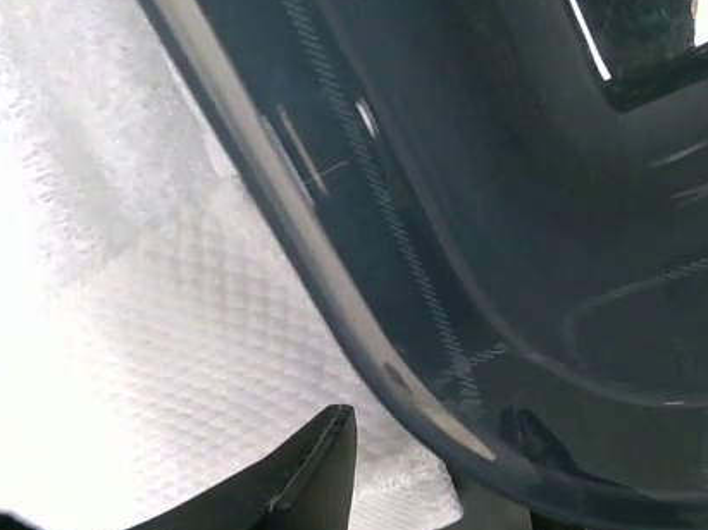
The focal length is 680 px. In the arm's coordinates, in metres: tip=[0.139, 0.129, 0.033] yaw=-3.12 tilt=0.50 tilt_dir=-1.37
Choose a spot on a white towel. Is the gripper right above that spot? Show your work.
White towel: at (109, 336)
Going straight down, the gripper lands at: (437, 381)
Gap right in the image ≈ -0.085 m
Gap up in the image ≈ 0.009 m
Image right, in the arm's axes = (cos(yaw), sin(yaw)) = (cos(-3.12), sin(-3.12)) = (-1.000, -0.022)
Image up, in the arm's axes = (-sin(yaw), cos(yaw)) = (0.022, -1.000)
Move = gap right × image right + gap up × image up = -0.085 × (-1.000, -0.022) + 0.009 × (0.022, -1.000) = (0.085, -0.007) m
New position = tip + move = (0.139, 0.129) + (0.085, -0.007) = (0.224, 0.122) m
Distance to move = √(0.085² + (-0.007)²) = 0.085 m
Lined up (within 0.02 m)? 0.085 ≥ 0.02, so no
